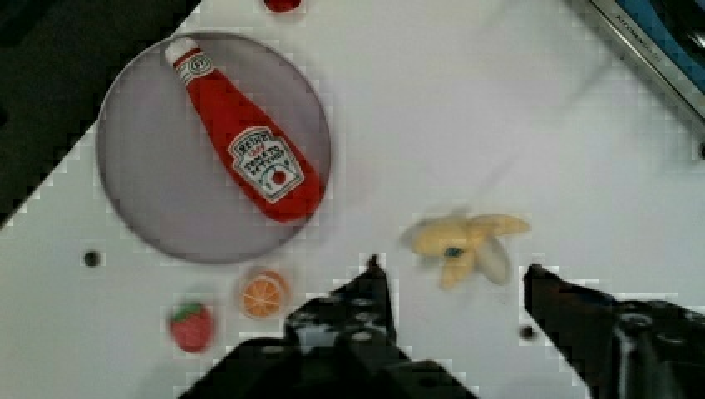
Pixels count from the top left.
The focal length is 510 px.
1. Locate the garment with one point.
I don't see any garment in this image.
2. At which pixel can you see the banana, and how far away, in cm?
(x=464, y=241), 57.1 cm
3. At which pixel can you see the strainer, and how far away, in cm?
I'd need a view that shows the strainer, and this one doesn't.
